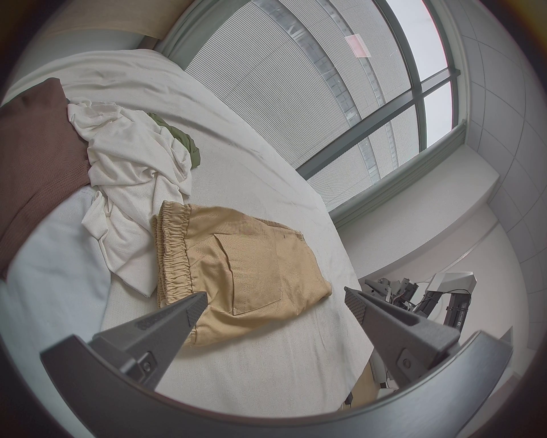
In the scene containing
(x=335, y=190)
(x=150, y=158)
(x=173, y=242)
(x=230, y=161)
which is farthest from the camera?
(x=335, y=190)

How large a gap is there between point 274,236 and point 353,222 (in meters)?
1.922

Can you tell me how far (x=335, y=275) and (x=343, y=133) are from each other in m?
1.301

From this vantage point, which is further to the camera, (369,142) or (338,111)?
(369,142)

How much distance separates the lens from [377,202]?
1.695m

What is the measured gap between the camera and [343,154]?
1.296 meters

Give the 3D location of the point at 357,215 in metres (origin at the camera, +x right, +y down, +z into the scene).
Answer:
(1.140, -0.048, 1.822)

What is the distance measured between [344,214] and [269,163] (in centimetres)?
142.6

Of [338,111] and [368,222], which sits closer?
[338,111]

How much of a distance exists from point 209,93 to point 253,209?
836mm

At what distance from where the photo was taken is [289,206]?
24.21 inches

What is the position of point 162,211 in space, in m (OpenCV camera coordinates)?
(-0.116, -0.008, 0.133)

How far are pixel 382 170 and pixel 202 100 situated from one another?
1.926 metres

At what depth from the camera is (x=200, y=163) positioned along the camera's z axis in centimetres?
31.8

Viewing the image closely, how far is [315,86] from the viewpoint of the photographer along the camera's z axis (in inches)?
34.51

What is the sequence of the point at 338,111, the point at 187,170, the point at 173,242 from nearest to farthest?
the point at 173,242 < the point at 187,170 < the point at 338,111

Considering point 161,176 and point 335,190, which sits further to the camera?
point 335,190

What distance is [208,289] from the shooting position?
0.150m

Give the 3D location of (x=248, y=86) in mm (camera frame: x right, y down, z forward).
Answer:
(-178, -948, 824)

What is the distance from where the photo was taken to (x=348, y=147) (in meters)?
1.201

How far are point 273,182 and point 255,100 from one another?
794mm

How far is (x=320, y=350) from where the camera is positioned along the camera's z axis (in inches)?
11.07

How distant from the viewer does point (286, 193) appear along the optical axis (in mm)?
683
